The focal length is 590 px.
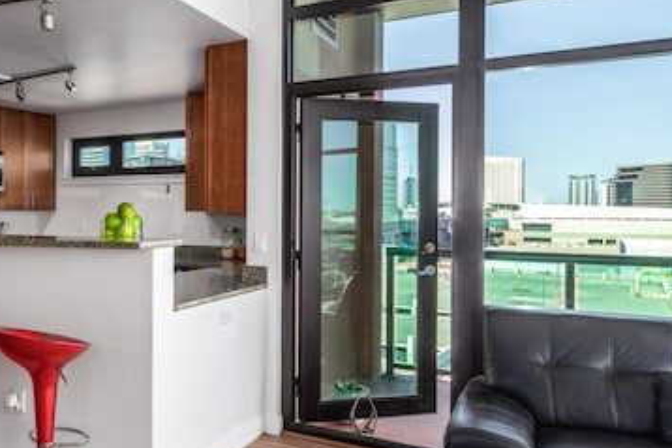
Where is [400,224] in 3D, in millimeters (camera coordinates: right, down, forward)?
(351, -2, 3477)

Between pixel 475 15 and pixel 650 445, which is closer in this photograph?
pixel 650 445

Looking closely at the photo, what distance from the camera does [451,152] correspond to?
3.29 m

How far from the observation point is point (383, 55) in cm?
337

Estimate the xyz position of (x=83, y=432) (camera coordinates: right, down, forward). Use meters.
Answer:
(-1.15, 0.95, 2.53)

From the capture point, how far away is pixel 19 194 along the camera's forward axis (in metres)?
5.47

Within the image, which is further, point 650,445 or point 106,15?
point 106,15

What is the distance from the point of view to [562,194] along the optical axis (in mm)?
3203

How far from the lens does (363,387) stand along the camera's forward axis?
3587 mm

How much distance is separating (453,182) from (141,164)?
3.34 meters

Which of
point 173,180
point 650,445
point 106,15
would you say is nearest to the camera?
point 650,445

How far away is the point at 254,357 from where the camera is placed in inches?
134

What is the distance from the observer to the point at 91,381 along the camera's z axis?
2542 millimetres

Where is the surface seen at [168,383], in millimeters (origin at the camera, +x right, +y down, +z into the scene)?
(-763, 720, 2573)

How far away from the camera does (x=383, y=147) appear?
349cm

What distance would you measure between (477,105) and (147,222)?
336 centimetres

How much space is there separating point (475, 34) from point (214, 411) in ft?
7.77

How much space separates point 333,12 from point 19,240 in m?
2.13

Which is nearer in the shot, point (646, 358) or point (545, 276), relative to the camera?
point (646, 358)

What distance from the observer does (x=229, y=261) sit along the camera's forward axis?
14.3 feet

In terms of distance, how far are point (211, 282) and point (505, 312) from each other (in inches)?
61.5

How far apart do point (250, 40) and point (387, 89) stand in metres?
0.90

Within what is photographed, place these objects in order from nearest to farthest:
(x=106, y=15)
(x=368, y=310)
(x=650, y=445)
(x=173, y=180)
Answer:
(x=650, y=445) < (x=106, y=15) < (x=368, y=310) < (x=173, y=180)
